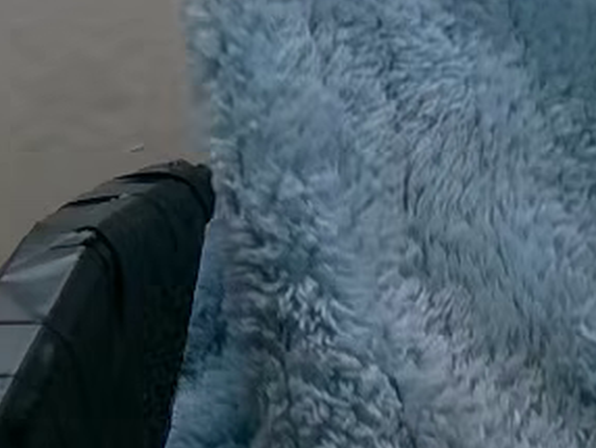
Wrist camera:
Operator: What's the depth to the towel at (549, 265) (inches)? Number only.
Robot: 4
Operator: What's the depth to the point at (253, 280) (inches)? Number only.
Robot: 4
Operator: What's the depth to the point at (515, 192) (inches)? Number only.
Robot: 5
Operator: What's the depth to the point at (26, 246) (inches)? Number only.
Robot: 3
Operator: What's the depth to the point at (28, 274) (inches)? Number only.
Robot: 3
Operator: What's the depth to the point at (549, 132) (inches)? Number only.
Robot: 5
